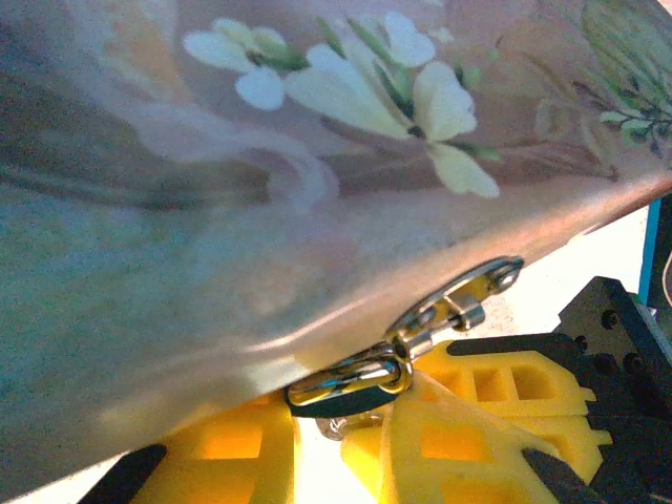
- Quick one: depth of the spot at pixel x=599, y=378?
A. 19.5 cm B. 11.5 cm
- B. 11.5 cm
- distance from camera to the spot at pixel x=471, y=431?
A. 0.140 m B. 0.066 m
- B. 0.066 m
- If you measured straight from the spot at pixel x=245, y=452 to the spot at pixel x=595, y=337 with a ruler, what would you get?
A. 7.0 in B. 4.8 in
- B. 4.8 in
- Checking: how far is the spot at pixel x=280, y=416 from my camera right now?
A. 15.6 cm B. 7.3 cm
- B. 7.3 cm
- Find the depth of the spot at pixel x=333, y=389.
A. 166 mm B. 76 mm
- B. 76 mm
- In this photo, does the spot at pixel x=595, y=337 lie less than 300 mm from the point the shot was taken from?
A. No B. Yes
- B. Yes
